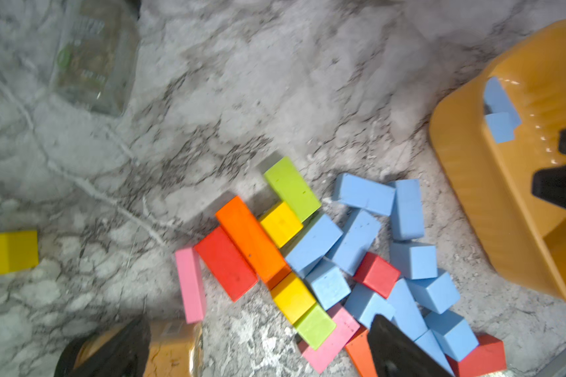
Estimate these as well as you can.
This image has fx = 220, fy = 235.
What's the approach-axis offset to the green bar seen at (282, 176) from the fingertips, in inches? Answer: 5.5in along the approach axis.
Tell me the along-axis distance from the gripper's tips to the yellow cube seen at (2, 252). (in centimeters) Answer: 7.4cm more.
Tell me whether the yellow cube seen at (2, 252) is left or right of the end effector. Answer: Left, as far as I can tell.
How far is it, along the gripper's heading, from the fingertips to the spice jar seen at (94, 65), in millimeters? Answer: Still 137mm.
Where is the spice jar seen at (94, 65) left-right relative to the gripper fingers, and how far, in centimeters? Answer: It comes to 12.5cm to the left.
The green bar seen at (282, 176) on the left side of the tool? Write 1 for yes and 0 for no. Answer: 0
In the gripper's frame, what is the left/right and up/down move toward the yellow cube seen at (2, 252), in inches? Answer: It's 7.7in to the left and 0.9in down.
